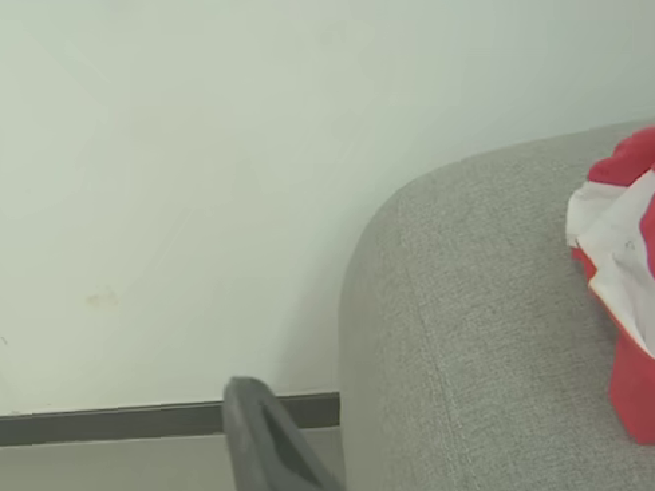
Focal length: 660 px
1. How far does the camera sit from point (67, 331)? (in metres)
0.638m.
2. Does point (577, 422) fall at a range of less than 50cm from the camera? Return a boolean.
True
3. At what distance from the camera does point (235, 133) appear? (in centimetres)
54.6cm.
